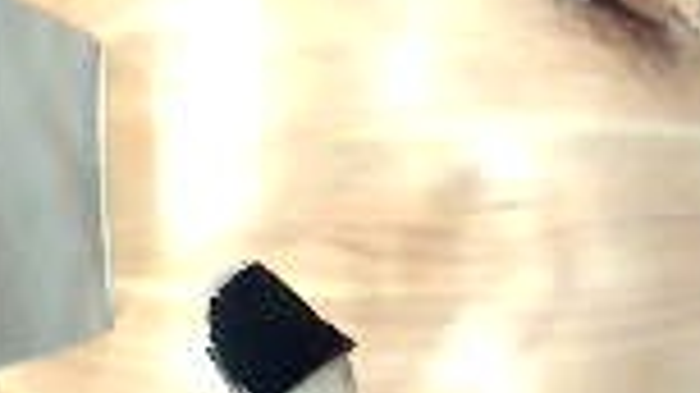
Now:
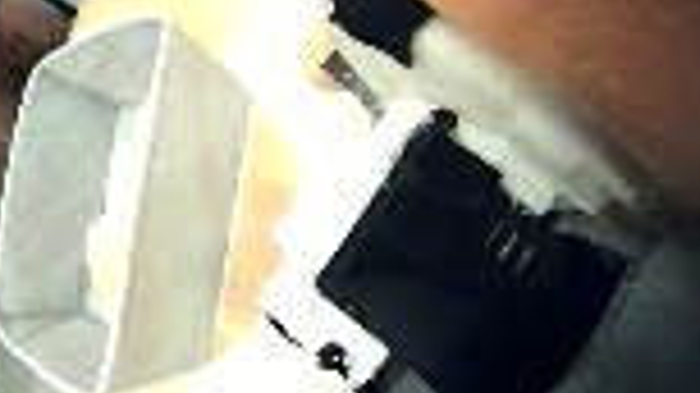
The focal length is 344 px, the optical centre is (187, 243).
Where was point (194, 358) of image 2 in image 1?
[88, 324]
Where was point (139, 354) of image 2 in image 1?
[2, 320]
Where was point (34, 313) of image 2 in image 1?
out of view
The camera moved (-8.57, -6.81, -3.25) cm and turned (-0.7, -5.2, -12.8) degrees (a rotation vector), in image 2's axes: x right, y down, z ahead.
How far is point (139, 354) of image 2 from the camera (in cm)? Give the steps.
In image 1: (2, 320)
Lens distortion: too large to triangulate
Depth ≈ 28.2 cm
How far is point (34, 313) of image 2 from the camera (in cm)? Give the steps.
In image 1: out of view, so can't triangulate
Depth ≈ 42.7 cm
